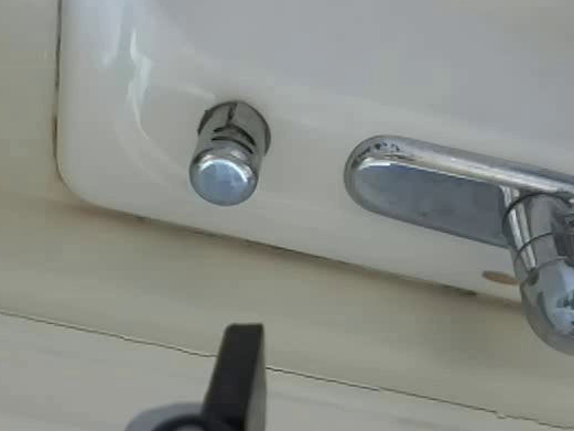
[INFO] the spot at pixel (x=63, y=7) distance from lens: 0.493 meters
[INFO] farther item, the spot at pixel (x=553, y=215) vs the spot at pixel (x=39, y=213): the spot at pixel (x=39, y=213)
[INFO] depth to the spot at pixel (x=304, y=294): 0.558 meters
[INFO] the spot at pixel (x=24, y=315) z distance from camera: 0.509 meters
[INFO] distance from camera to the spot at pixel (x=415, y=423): 0.517 meters
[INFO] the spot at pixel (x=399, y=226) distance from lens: 0.546 meters
